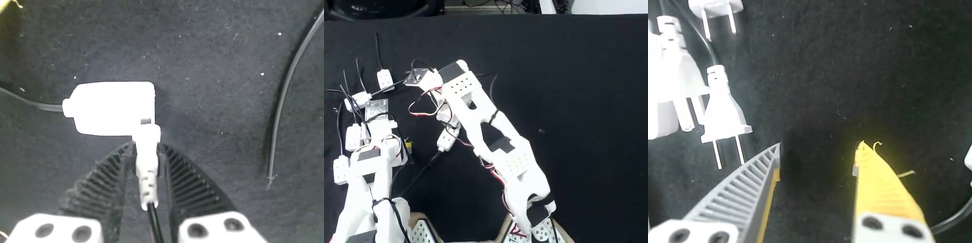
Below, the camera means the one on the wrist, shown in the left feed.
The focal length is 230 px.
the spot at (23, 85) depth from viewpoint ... 15.1 cm
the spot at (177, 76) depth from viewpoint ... 14.0 cm
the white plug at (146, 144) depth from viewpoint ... 12.6 cm
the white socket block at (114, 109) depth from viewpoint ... 13.2 cm
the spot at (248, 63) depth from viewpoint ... 13.3 cm
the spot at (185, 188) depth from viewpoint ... 9.4 cm
